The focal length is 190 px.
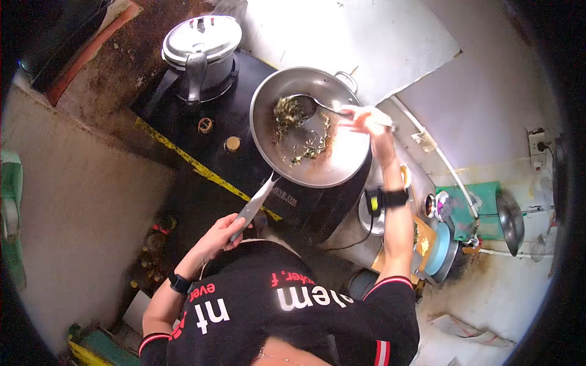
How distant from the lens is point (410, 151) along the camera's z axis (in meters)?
0.670

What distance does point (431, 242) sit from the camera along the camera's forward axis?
0.652m

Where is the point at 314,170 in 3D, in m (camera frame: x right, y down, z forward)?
(0.096, -0.032, 0.540)

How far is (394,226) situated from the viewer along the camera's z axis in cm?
32.3

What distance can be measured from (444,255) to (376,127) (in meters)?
1.121

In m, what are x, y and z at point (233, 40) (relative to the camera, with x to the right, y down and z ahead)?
(-0.126, -0.377, 0.385)

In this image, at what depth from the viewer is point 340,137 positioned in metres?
0.571

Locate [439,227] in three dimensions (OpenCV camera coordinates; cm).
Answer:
(98.1, 28.3, 82.0)

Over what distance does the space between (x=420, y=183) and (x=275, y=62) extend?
82.4 centimetres

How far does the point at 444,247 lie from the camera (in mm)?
789

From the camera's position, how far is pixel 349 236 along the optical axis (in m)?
0.603

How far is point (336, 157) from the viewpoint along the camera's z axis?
550mm

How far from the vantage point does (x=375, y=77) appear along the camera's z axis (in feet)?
1.509

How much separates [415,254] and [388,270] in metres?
0.571

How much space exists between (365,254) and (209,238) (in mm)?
537

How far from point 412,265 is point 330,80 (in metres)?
0.832

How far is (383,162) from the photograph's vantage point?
1.099 feet

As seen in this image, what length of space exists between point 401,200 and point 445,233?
96.9cm
